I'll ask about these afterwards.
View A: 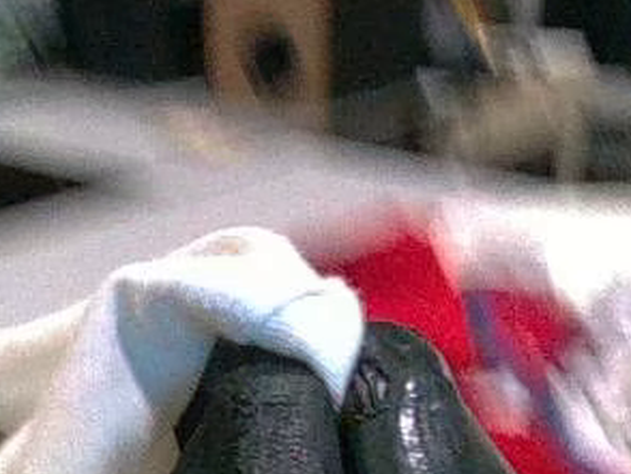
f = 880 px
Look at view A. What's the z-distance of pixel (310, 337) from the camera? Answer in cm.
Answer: Roughly 8.0 cm
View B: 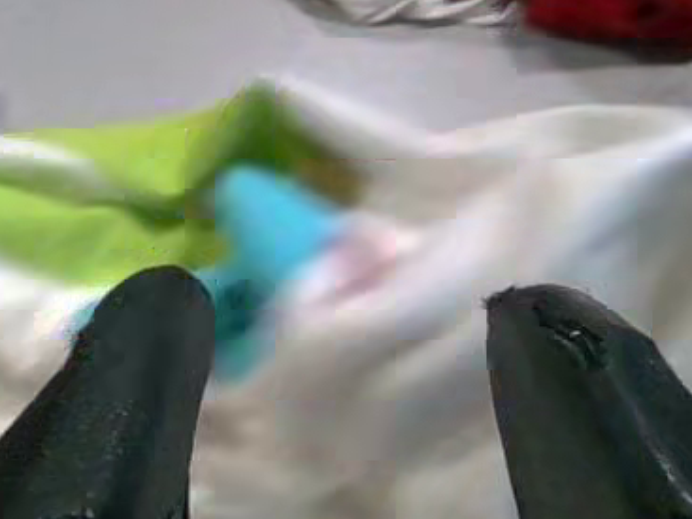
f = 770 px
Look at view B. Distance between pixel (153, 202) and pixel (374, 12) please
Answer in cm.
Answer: Roughly 24.1 cm
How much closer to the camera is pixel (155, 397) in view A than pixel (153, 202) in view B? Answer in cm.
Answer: 14.8 cm
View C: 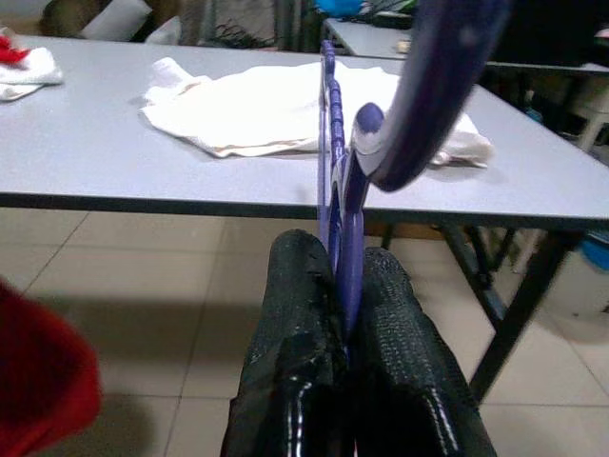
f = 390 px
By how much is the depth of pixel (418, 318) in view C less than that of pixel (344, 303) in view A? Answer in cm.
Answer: 2.2 cm
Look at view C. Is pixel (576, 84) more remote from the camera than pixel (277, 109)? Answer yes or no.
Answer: Yes
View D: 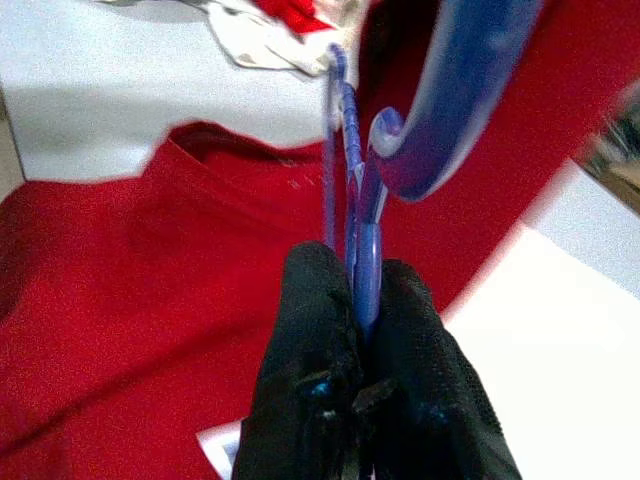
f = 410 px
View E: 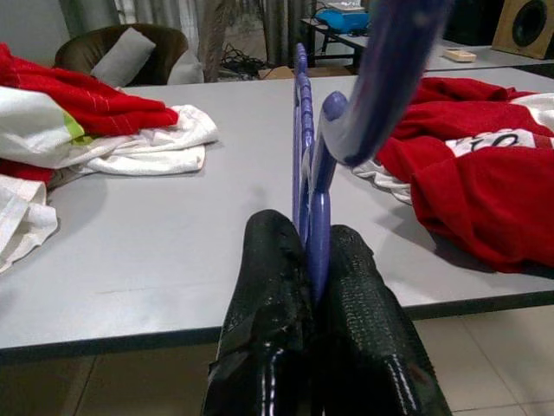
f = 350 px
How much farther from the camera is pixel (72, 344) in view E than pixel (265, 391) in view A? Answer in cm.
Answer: 15.7 cm
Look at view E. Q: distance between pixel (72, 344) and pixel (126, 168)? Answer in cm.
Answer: Roughly 24.3 cm
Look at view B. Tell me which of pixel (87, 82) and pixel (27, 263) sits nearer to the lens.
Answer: Pixel (27, 263)
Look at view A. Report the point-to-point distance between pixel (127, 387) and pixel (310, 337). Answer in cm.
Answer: Roughly 1.9 cm
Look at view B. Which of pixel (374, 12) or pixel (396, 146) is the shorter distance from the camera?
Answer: Pixel (396, 146)
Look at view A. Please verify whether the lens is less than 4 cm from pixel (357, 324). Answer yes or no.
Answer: No
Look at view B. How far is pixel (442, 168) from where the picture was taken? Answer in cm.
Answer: Roughly 18.4 cm
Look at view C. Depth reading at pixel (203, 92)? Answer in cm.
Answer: Roughly 57.3 cm
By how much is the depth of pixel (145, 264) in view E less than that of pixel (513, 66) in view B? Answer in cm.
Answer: 11.0 cm
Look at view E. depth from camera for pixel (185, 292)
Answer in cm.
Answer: Roughly 26.2 cm
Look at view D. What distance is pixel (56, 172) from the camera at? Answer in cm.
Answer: Roughly 30.0 cm
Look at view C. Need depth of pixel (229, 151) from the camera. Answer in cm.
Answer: Roughly 44.3 cm
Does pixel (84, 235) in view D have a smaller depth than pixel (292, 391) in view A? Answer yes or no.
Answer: No
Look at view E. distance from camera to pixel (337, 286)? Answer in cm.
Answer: Roughly 6.6 cm
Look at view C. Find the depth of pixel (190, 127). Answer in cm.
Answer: Roughly 48.6 cm
